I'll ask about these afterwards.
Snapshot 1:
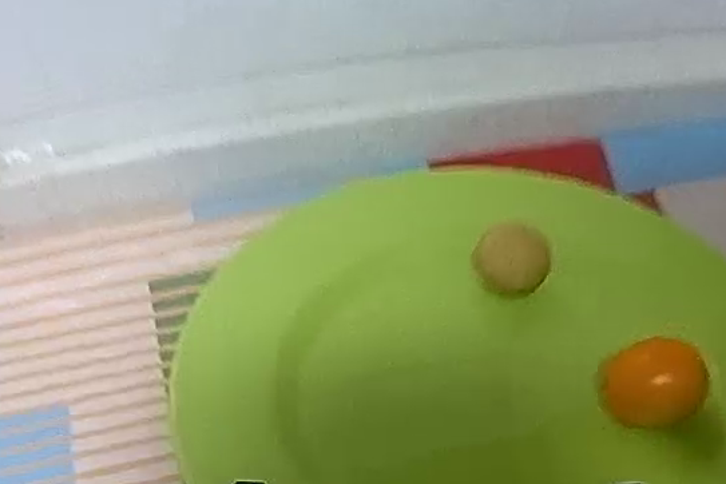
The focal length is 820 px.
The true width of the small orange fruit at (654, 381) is 1.5 in.
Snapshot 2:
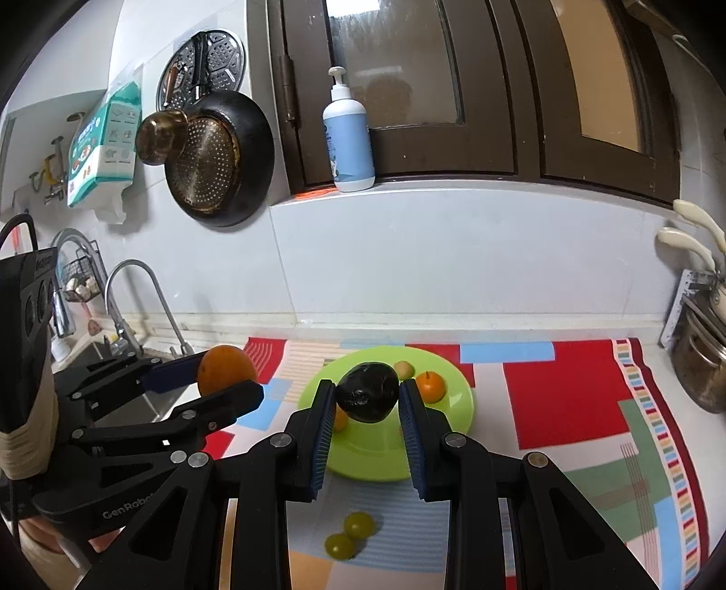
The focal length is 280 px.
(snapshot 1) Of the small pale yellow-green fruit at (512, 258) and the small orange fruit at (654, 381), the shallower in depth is the small orange fruit.
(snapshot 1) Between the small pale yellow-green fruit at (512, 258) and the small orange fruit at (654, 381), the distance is 3.1 in.
